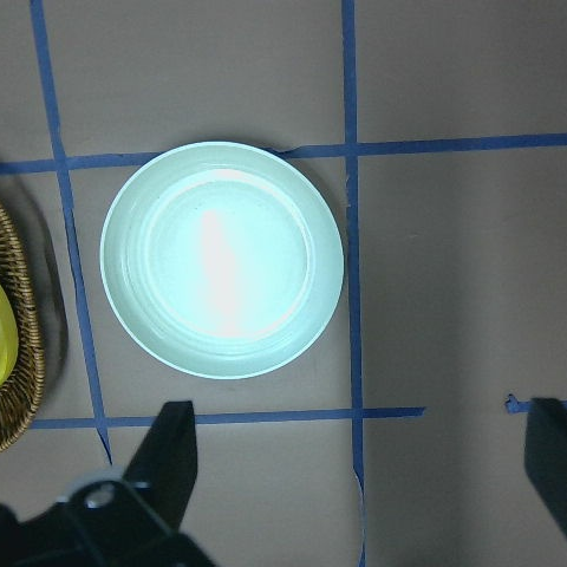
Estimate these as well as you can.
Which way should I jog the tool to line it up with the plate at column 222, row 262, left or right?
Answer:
left
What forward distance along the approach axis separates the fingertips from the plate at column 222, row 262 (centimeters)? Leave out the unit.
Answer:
31
